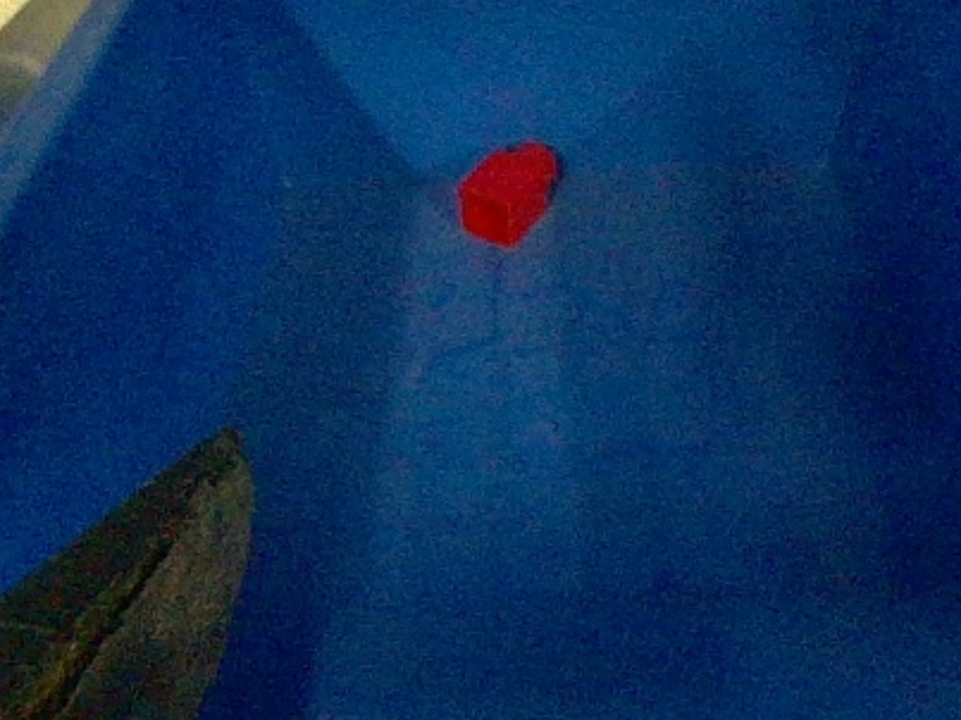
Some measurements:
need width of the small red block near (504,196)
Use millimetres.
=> 43 mm
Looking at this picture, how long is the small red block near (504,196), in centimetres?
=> 6.5 cm
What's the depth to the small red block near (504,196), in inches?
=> 19.5 in
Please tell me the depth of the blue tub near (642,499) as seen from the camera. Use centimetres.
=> 39.4 cm
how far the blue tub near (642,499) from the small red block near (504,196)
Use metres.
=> 0.177 m
